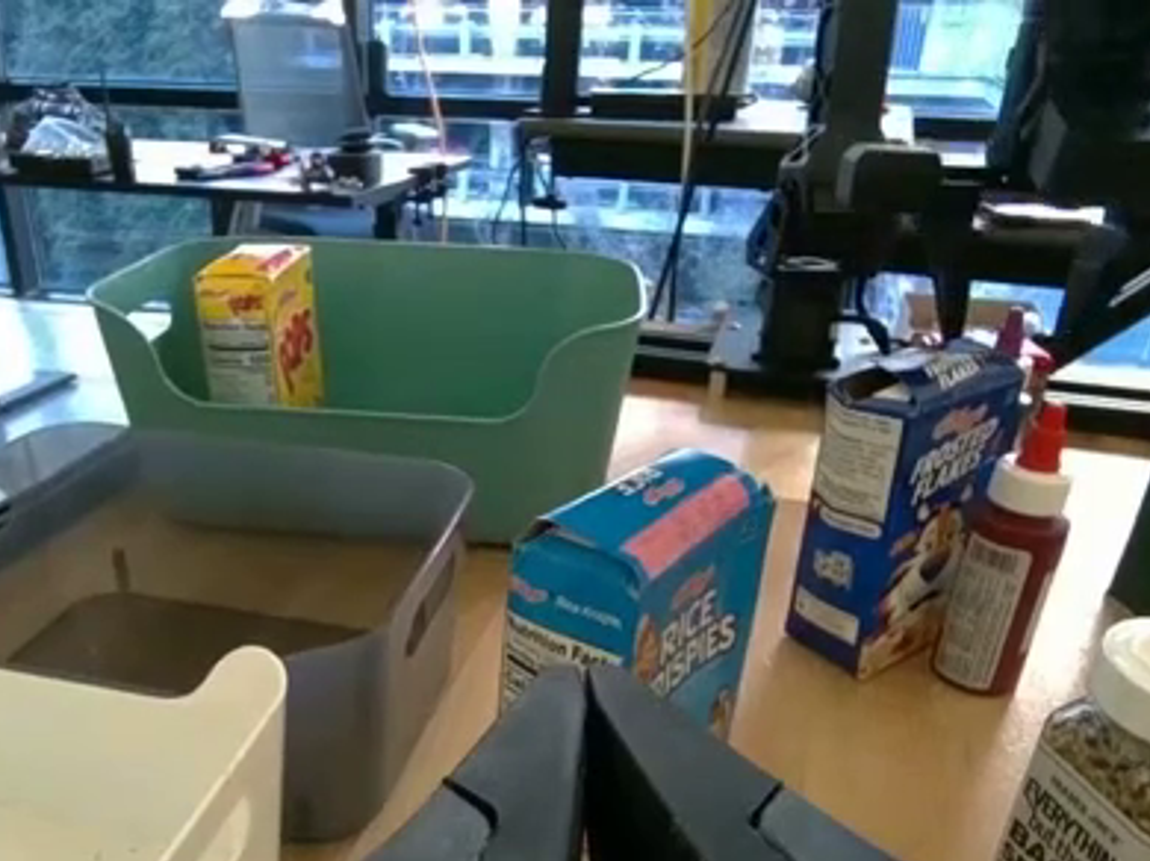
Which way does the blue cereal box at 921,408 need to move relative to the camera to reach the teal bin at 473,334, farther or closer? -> farther
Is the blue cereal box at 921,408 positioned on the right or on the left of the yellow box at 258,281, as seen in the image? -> right
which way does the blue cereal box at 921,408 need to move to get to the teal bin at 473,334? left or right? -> left
